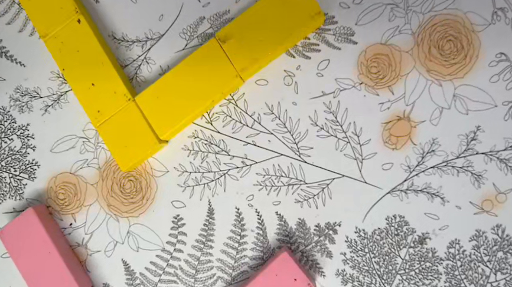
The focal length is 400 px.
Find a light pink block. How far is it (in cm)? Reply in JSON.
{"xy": [46, 261], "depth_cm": 25.1}
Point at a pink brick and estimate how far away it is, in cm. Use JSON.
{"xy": [282, 285], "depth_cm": 23.9}
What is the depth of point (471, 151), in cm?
24.6
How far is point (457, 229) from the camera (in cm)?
24.6
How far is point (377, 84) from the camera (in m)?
0.250
